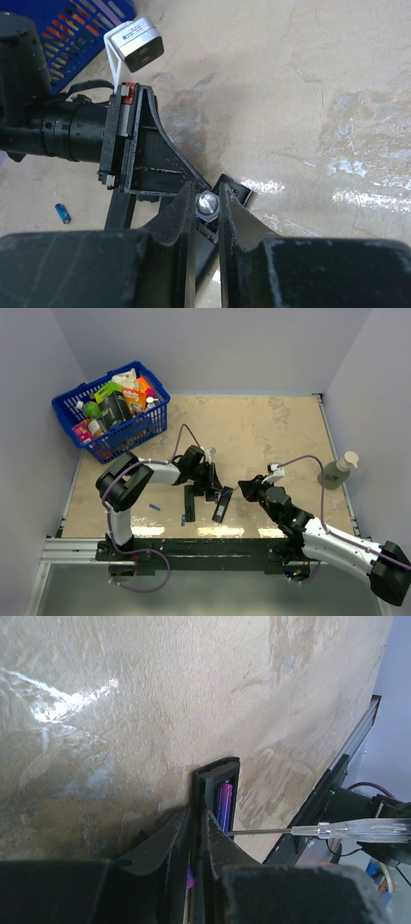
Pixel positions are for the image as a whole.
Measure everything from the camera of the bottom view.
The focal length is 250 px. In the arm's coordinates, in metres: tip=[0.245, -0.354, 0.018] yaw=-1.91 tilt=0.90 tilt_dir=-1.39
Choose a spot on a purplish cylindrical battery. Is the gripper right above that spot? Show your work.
Purplish cylindrical battery: at (223, 801)
Going straight down, the gripper lands at: (195, 813)
Gap right in the image ≈ 0.021 m
Gap up in the image ≈ 0.001 m
Image right, in the arm's axes = (cos(yaw), sin(yaw)) = (cos(-1.91), sin(-1.91)) = (-0.333, -0.943)
Image up, in the arm's axes = (-sin(yaw), cos(yaw)) = (0.943, -0.333)
Move = gap right · image right + gap up · image up = 0.021 · (-0.333, -0.943) + 0.001 · (0.943, -0.333) = (-0.006, -0.020) m
Target = tip + move = (0.245, -0.354) + (-0.006, -0.020) = (0.239, -0.374) m
Length of the move = √((-0.006)² + (-0.020)²) = 0.021 m
Lined up (within 0.02 m)? 0.021 ≥ 0.02, so no
